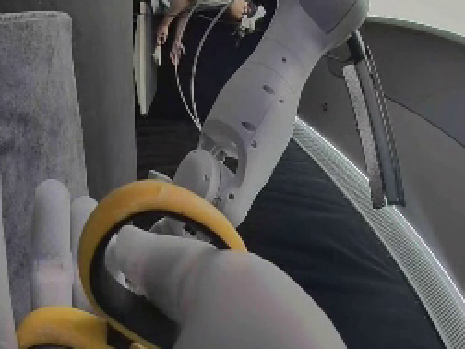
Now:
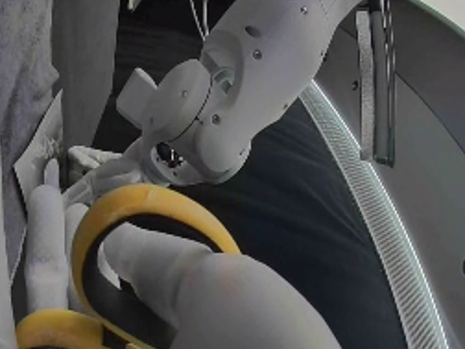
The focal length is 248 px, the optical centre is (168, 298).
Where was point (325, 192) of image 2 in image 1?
[350, 241]
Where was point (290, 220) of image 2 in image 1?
[320, 280]
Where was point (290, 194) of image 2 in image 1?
[316, 254]
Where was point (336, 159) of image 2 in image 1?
[355, 205]
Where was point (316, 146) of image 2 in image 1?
[333, 198]
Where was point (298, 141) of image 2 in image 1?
[315, 198]
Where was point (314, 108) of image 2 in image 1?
[326, 161]
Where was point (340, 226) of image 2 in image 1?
[369, 270]
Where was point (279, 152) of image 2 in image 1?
[300, 215]
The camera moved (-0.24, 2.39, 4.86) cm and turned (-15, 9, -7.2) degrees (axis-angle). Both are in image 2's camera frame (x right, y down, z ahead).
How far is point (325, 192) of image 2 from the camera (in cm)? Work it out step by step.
In image 1: (350, 241)
Lens distortion: too large to triangulate
Estimated depth: about 129.1 cm
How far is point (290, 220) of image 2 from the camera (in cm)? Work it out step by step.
In image 1: (320, 280)
Lens distortion: too large to triangulate
Estimated depth: about 112.8 cm
